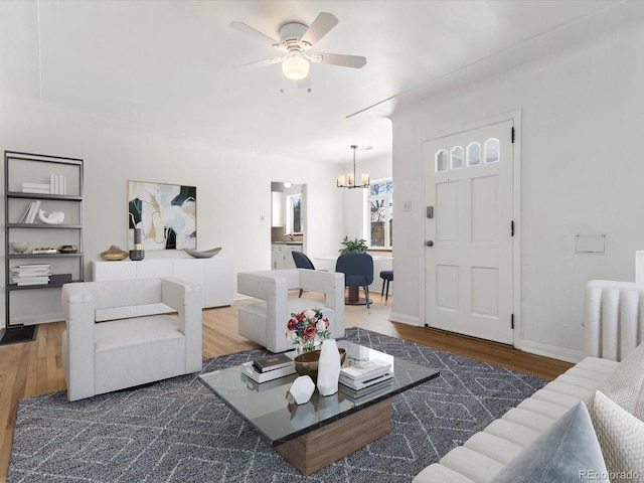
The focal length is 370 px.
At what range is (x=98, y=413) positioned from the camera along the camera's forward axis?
2189mm

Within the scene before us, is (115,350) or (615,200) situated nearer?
(115,350)

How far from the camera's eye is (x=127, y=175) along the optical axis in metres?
5.19

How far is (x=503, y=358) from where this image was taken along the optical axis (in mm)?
3172

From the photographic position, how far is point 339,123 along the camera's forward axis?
5012 millimetres

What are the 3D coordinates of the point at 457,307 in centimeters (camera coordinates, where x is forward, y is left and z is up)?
(395, -145, -71)

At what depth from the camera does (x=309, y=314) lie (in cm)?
193

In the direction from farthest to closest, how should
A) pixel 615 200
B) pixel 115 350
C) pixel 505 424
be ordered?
1. pixel 615 200
2. pixel 115 350
3. pixel 505 424

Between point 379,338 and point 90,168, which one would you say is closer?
point 379,338

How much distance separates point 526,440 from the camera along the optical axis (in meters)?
1.15

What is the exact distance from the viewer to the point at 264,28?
8.95 feet

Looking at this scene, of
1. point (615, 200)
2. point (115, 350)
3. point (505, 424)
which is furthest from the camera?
point (615, 200)

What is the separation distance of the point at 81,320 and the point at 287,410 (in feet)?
5.12

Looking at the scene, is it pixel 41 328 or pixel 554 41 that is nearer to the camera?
pixel 554 41

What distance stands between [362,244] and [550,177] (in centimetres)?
327

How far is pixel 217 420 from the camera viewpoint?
6.89 feet

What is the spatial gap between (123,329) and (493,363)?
2902mm

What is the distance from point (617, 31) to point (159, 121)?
15.9 ft

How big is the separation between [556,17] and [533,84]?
2.48 ft

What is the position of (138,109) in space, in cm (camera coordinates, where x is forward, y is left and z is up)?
(442, 221, 159)

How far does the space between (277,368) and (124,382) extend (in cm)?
124

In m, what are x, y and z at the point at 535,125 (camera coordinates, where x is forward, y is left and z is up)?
(3.31, -1.92, 1.05)

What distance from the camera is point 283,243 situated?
27.8 feet
